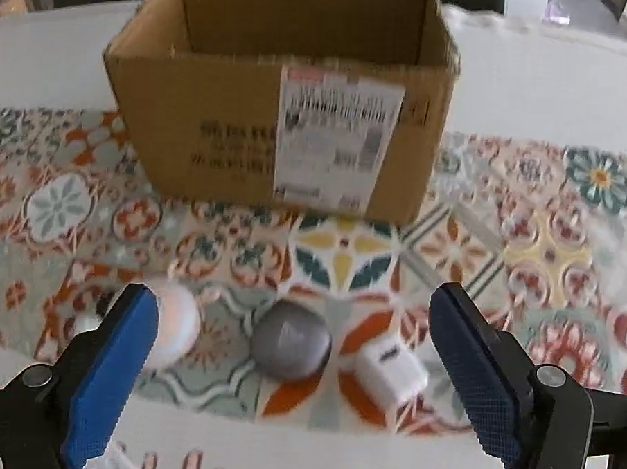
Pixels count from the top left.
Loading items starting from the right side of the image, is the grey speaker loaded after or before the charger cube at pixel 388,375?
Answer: After.
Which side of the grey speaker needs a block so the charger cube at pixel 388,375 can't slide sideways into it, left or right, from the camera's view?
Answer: Right.
